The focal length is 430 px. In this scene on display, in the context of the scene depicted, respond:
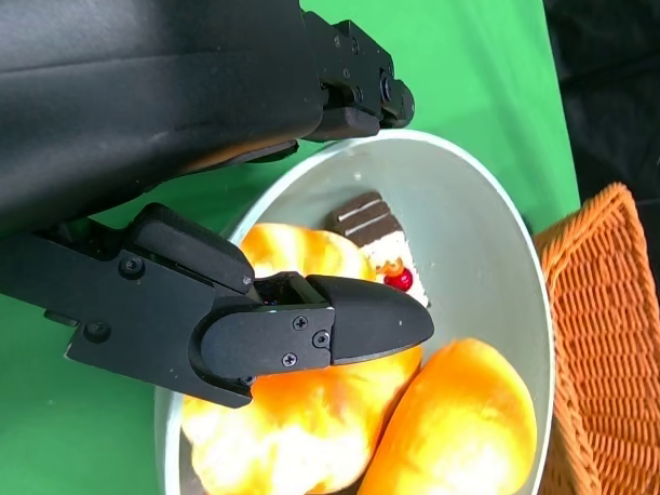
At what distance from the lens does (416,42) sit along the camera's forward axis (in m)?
0.290

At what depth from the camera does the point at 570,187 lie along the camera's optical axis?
1.511ft

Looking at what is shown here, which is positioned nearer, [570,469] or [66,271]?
[66,271]

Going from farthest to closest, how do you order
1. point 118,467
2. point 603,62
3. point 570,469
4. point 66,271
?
point 603,62 → point 570,469 → point 118,467 → point 66,271

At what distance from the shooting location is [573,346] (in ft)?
1.318

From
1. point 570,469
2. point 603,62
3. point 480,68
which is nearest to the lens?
point 570,469

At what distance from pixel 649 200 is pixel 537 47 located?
0.498 m

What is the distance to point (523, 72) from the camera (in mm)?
389

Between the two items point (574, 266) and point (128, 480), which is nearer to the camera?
point (128, 480)

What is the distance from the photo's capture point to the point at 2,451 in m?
0.150

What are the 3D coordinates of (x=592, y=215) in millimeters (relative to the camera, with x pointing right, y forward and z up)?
(180, 285, 22)

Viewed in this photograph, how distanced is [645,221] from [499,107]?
0.574 m

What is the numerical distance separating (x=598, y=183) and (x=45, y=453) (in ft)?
2.904

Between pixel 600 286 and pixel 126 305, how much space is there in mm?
400

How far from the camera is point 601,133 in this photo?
2.405ft

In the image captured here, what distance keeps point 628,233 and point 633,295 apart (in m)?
0.056

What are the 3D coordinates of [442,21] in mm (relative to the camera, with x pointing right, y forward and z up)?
(83, 308, 167)

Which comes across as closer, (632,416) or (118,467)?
(118,467)

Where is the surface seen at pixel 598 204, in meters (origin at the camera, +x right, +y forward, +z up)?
(0.192, 0.297, 0.030)

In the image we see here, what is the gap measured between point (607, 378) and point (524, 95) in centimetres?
28.0

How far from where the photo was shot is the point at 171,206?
19.3 centimetres

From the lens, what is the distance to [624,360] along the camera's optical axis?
1.255 feet

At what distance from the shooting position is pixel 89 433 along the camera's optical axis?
0.170m
